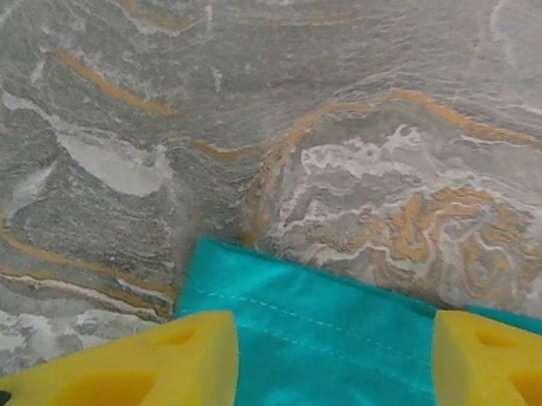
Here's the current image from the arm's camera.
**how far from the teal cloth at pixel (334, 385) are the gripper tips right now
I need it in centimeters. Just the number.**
5.2

